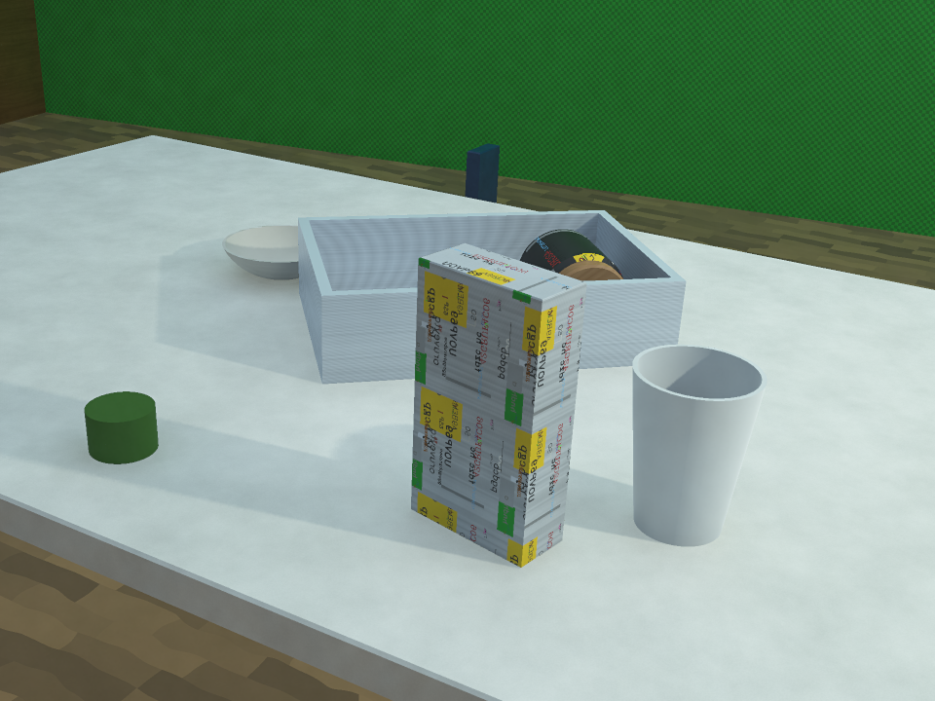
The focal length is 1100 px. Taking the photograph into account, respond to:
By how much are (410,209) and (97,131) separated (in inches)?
139.34

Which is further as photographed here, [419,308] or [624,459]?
[624,459]

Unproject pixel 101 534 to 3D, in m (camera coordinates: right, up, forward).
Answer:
(-0.222, -0.112, 0.668)

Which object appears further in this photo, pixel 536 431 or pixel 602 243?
pixel 602 243

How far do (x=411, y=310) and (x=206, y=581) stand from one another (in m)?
0.30

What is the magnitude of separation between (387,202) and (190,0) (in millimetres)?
3351

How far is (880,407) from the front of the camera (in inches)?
34.63

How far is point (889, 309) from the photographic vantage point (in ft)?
3.55

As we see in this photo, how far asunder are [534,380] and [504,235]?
0.47m

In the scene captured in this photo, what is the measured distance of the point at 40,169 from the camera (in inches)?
55.04

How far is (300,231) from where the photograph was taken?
997 mm

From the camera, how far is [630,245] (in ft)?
3.28

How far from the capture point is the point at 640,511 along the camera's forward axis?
694mm

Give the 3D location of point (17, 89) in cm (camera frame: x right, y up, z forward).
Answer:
(-186.4, 108.2, 456.0)

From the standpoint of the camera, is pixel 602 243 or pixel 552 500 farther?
pixel 602 243

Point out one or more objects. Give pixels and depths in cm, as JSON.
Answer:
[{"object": "cup", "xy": [690, 438], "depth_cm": 64.5}, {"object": "cap", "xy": [121, 427], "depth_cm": 73.4}]

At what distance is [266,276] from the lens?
41.79 inches

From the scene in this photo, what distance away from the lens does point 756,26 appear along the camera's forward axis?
3.62m
